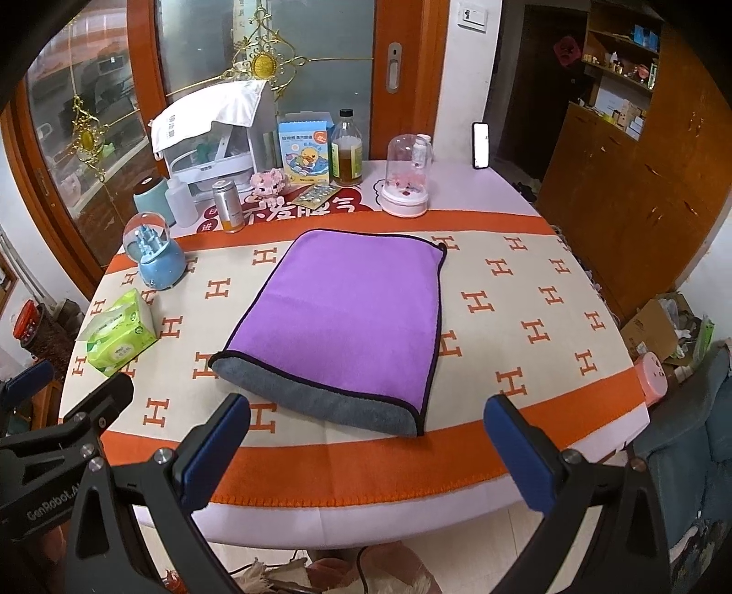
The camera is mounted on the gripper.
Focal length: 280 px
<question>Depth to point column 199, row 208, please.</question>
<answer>It's roughly 60.7 cm from the lens.</answer>
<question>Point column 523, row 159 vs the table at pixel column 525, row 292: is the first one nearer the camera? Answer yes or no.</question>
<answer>no</answer>
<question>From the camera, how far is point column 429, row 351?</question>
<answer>Close to 37.9 cm.</answer>
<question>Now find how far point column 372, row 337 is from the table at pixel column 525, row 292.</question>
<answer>About 30.3 cm apart.</answer>
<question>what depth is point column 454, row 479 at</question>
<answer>That's 28.1 cm.</answer>
